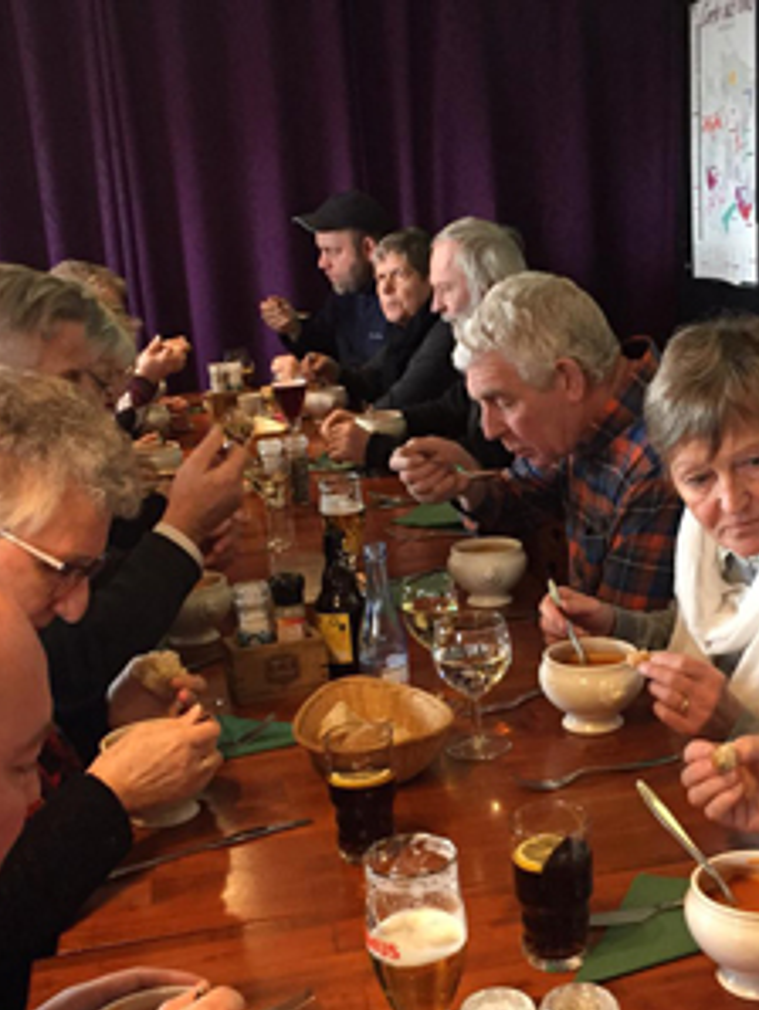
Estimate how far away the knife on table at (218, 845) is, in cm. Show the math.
Edge pixels: (109, 876), (306, 818)
Real size ≈ 23.3 cm
Size in the image = sqrt((306 - 109)^2 + (876 - 818)^2) = 205 px
Focal length ≈ 1290 px
Depth = focal length * real size / size in the image = 1290 * 23.3 / 205 = 146.6 cm
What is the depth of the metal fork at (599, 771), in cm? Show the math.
Edge pixels: (525, 788), (677, 756)
Real size ≈ 18.7 cm
Size in the image = sqrt((677 - 525)^2 + (788 - 756)^2) = 155 px
Depth = focal length * real size / size in the image = 1290 * 18.7 / 155 = 155.6 cm
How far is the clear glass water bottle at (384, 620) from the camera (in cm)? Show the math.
Edge pixels: (385, 542), (385, 679)
Real size ≈ 20.4 cm
Size in the image = 679 - 542 = 137 px
Depth = focal length * real size / size in the image = 1290 * 20.4 / 137 = 192.1 cm
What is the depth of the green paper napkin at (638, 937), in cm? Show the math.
Edge pixels: (587, 951), (699, 951)
Real size ≈ 10.3 cm
Size in the image = 699 - 587 = 112 px
Depth = focal length * real size / size in the image = 1290 * 10.3 / 112 = 118.6 cm
